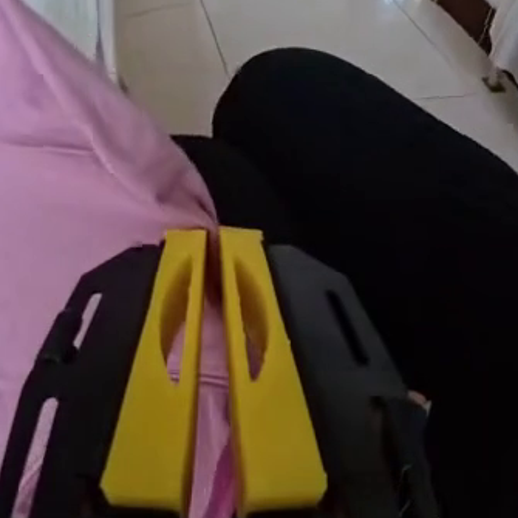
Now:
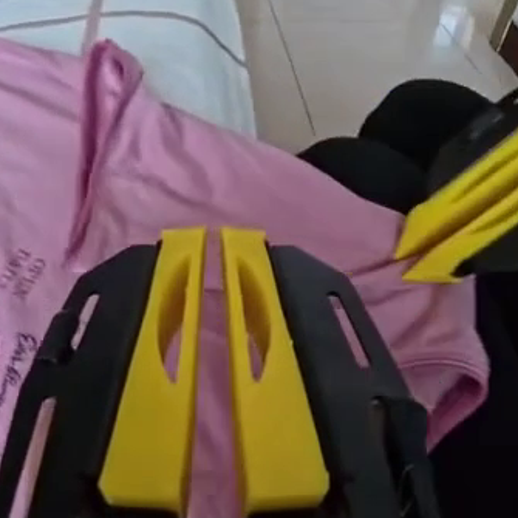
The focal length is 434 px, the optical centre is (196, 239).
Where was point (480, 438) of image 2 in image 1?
hidden
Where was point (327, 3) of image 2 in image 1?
out of view
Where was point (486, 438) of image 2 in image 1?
hidden
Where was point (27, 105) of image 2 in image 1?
out of view
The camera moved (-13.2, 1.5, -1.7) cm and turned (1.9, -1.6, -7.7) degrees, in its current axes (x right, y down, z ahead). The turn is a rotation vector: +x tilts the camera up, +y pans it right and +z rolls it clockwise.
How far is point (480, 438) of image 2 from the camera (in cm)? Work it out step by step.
Same point in image 1: hidden, so can't triangulate
Depth by eye ≈ 20.4 cm
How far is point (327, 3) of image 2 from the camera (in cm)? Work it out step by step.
Same point in image 1: out of view, so can't triangulate
Depth by eye ≈ 161.0 cm
